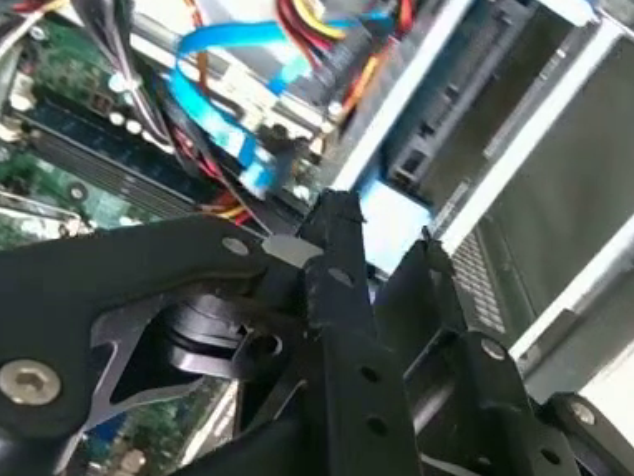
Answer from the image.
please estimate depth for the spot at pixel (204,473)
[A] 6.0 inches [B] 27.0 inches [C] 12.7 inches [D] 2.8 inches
D
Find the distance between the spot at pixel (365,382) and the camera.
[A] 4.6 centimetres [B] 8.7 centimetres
B
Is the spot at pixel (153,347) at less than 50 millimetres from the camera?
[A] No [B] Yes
A
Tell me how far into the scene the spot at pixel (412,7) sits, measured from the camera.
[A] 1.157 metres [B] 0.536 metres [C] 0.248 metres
C
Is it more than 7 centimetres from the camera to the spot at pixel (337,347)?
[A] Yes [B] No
A
